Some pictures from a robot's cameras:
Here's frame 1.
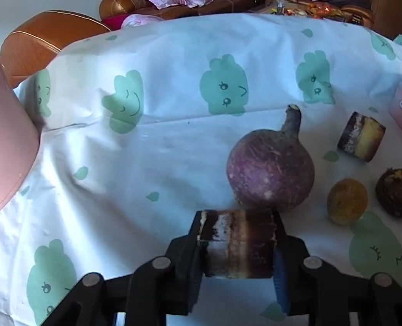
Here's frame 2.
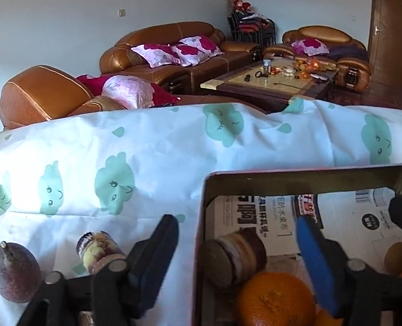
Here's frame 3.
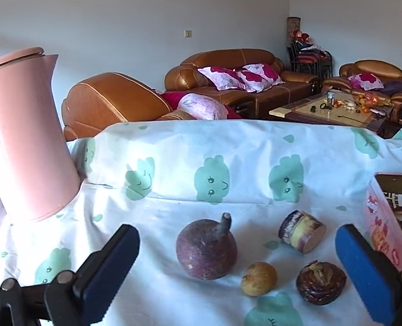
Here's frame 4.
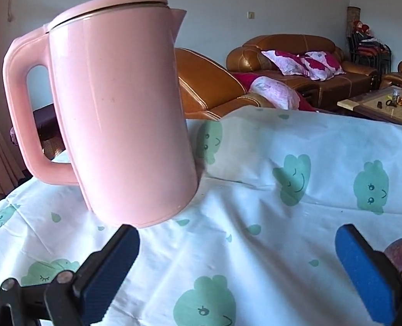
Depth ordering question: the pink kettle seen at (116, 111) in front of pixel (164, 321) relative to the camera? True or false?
false
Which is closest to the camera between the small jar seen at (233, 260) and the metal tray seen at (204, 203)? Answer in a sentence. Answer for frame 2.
Measured from the camera, the closer of the small jar seen at (233, 260) and the metal tray seen at (204, 203) is the small jar.
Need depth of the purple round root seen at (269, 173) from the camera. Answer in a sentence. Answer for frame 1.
Seen from the camera, the purple round root seen at (269, 173) lies at a depth of 10.9 centimetres.
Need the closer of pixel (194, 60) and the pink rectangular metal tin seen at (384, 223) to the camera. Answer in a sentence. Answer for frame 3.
Of the pink rectangular metal tin seen at (384, 223) and pixel (194, 60), the one nearer the lens is the pink rectangular metal tin seen at (384, 223).
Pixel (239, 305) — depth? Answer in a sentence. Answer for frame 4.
From the lens, pixel (239, 305) is about 14.6 centimetres away.
